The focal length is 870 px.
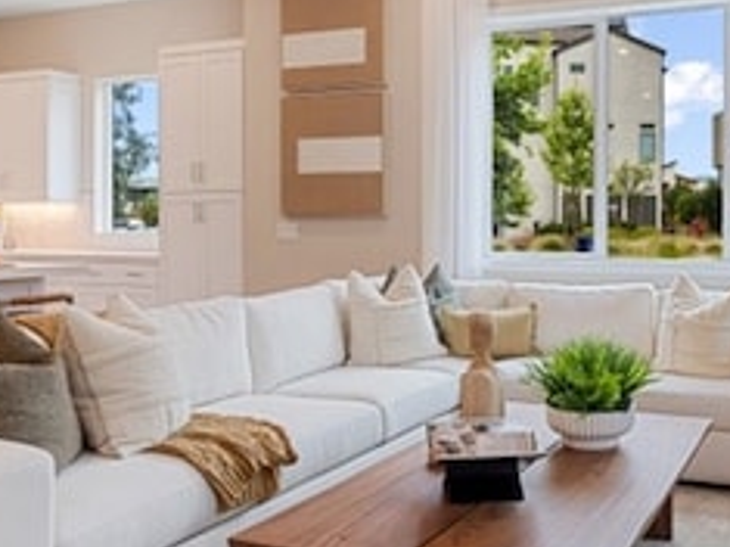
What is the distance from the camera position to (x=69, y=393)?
2.67 metres

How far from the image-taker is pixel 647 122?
15.9 feet

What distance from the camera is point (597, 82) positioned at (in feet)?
16.2

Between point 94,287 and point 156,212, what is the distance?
0.74 m

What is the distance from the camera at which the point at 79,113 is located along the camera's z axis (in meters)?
7.53

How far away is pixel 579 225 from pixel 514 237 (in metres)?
0.43

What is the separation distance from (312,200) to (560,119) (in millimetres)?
1686

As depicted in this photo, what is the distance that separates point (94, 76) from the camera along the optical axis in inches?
294

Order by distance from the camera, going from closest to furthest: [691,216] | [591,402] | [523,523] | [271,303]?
[523,523], [591,402], [271,303], [691,216]

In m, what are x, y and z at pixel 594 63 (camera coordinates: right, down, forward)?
(1.38, -1.25, 4.95)

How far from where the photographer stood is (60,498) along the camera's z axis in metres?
2.31

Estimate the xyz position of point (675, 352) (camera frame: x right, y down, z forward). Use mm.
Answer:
(1444, 367, 3851)

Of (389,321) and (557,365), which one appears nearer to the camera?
(557,365)

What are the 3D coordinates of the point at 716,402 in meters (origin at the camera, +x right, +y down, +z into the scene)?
(1.48, 0.54, 3.48)

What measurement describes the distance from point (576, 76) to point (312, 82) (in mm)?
1718

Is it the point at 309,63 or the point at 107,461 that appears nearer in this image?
the point at 107,461

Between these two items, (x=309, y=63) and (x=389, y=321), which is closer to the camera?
(x=389, y=321)

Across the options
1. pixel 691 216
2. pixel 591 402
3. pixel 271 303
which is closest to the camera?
pixel 591 402

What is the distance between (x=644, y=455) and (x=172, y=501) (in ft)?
4.40

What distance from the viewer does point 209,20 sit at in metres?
6.91

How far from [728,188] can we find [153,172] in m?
4.65

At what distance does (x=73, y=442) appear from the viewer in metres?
2.57

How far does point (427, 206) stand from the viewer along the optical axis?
17.2 ft
